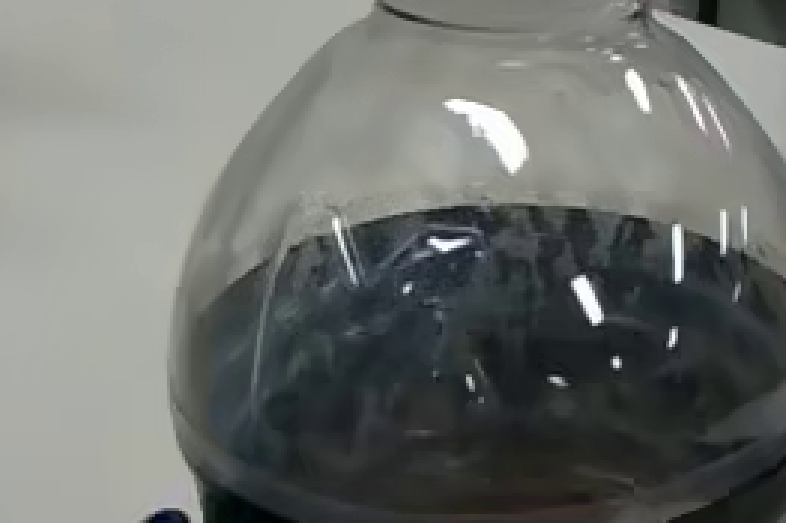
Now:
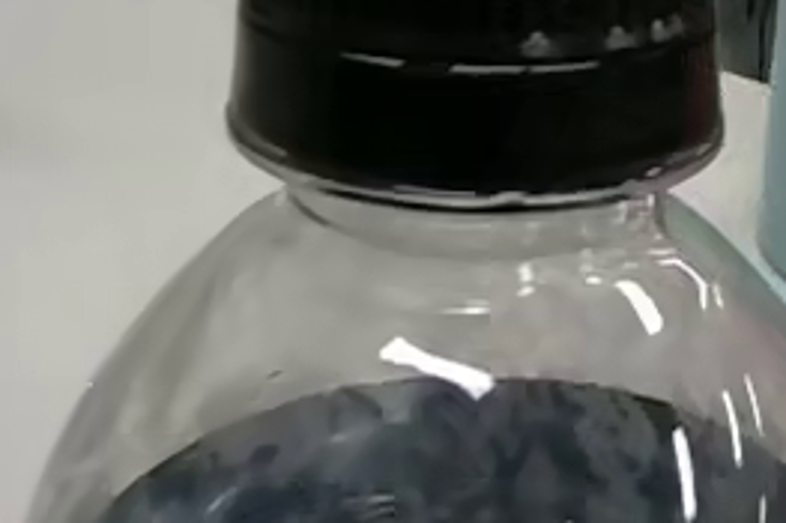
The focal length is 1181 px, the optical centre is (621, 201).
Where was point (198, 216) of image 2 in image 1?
hidden
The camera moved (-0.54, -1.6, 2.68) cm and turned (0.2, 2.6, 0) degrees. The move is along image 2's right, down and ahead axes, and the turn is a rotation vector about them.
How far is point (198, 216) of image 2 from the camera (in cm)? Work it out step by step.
Same point in image 1: hidden, so can't triangulate
Estimated depth ≈ 43.0 cm
